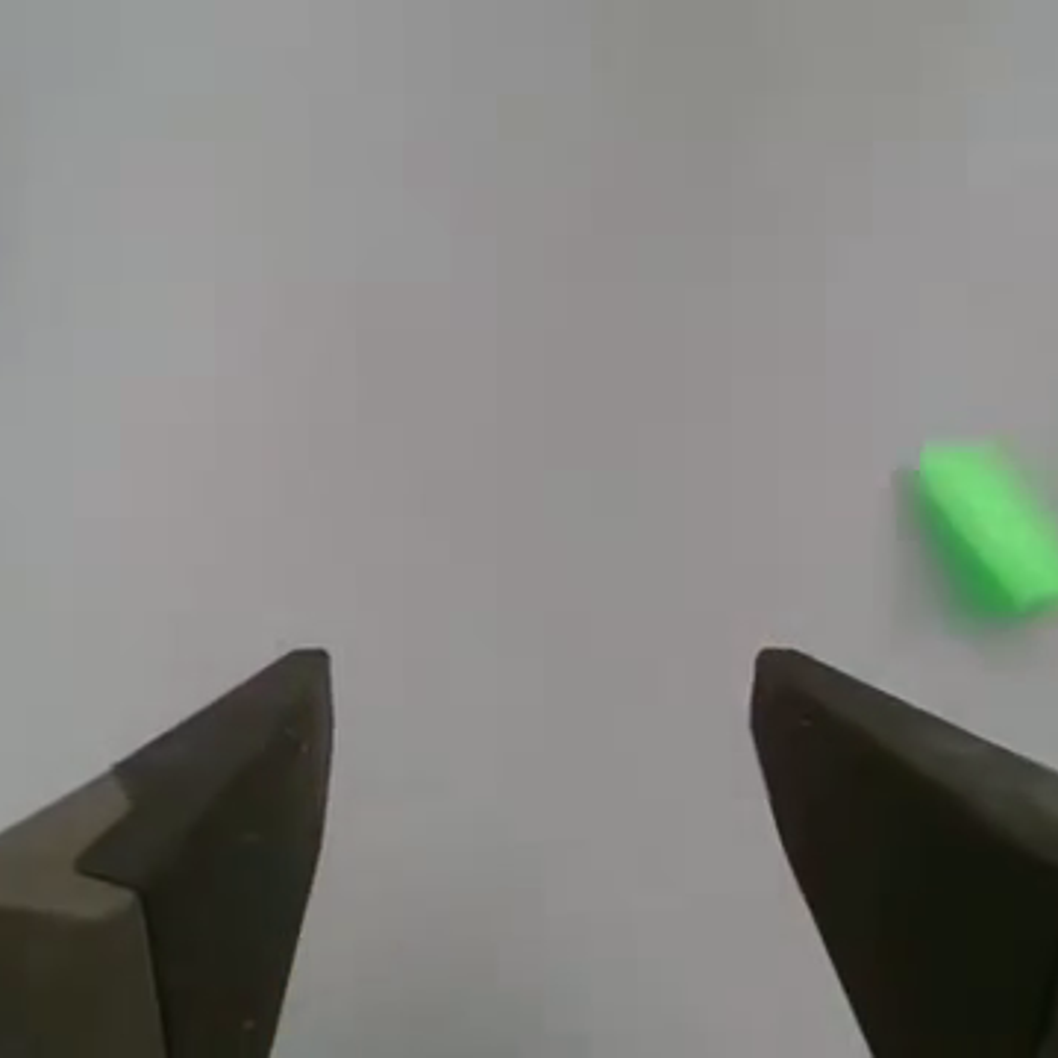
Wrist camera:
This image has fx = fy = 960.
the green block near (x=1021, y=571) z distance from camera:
29.3 centimeters.
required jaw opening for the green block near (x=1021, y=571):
3.6 centimeters.
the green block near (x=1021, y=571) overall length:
6.2 centimeters.
